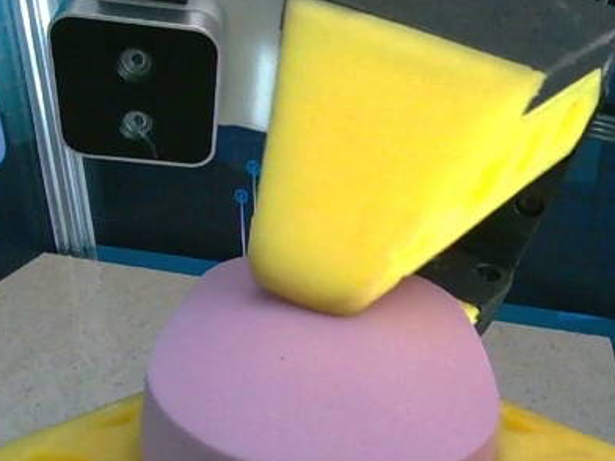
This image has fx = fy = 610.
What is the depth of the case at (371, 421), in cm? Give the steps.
Actual span ≈ 3.7 cm
Edge pixels: (141, 421), (499, 421)
Apparent span = 499 − 141 = 358 px
Depth = focal length × actual span / apparent span = 610 × 3.7 / 358 = 6.3 cm
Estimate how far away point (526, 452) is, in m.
0.068
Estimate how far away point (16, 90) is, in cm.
74.6
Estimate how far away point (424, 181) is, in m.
0.071
